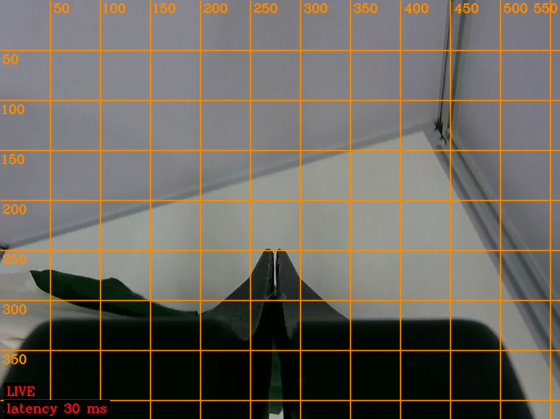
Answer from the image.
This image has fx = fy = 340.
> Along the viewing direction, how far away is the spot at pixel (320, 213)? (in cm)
68.2 centimetres
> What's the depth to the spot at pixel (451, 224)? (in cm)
58.7 centimetres
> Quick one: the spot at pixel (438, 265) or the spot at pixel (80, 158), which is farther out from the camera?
the spot at pixel (80, 158)
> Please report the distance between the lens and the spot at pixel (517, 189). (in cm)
53.8 centimetres
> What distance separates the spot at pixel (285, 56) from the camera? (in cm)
60.0 centimetres
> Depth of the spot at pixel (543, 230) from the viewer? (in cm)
49.6 centimetres
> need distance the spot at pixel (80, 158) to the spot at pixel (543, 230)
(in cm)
85.8 centimetres
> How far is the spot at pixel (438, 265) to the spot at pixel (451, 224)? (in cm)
8.2 centimetres
